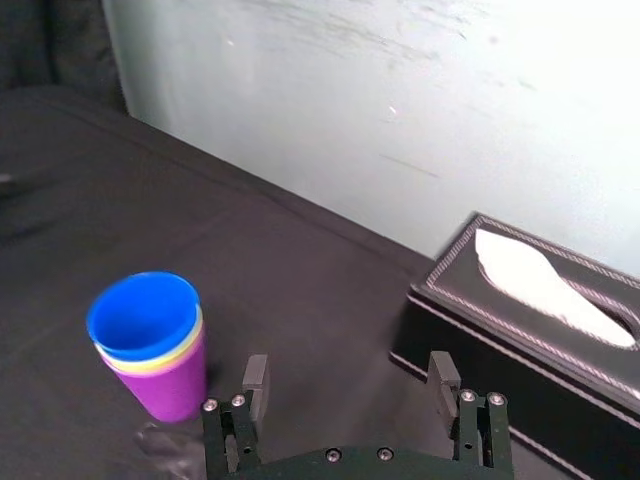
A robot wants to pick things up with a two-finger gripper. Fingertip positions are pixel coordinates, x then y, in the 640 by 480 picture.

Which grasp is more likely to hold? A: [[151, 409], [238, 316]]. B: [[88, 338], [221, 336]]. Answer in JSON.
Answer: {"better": "B", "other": "slips"}

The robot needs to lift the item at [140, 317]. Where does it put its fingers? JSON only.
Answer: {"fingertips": [[84, 366], [217, 312]]}

